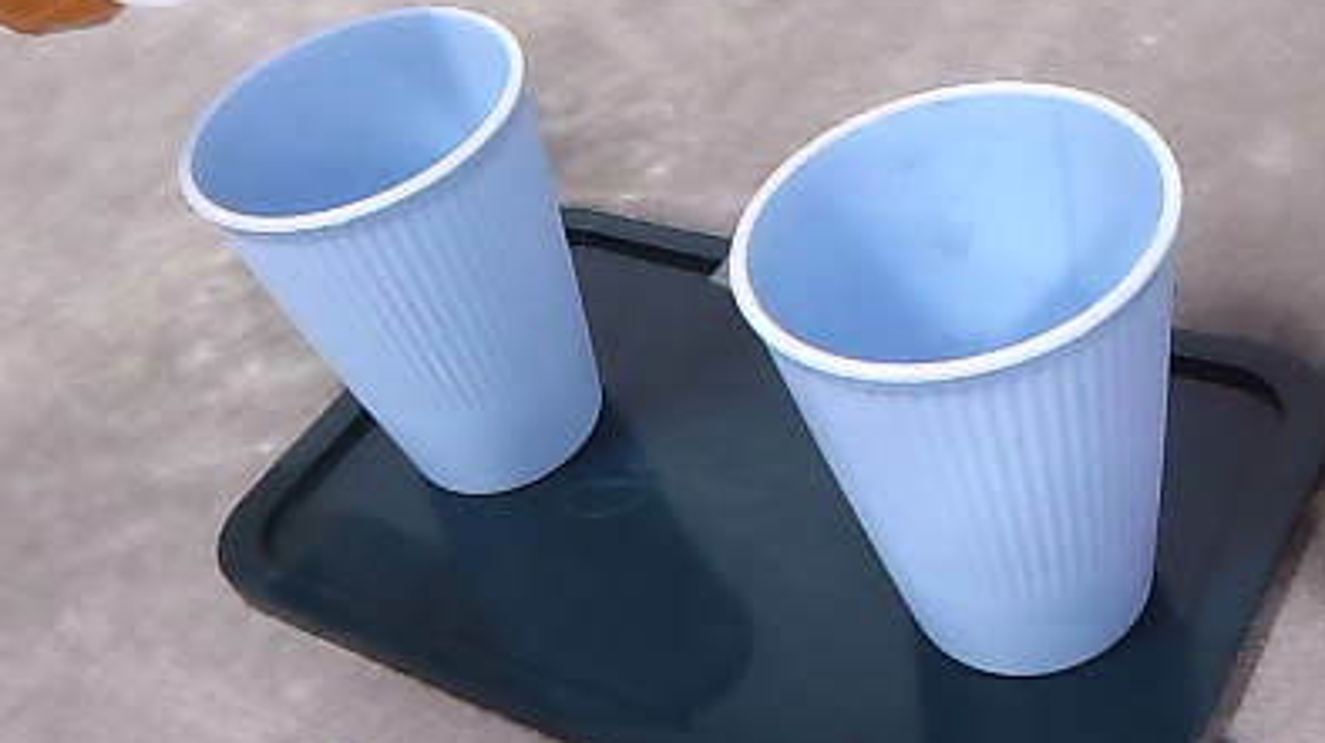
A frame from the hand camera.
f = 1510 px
Q1. The blue cup located at (374, 136): how wide?
(1) 14 cm (2) 4 cm (3) 7 cm (4) 26 cm
A1. 3

Q2. From the camera, how far is the blue cup located at (374, 136)?
(1) 39 cm (2) 21 cm (3) 69 cm
A2. 1

Q3. Give an estimate of the overall length of the blue cup located at (374, 136).
(1) 6 cm (2) 12 cm
A3. 2

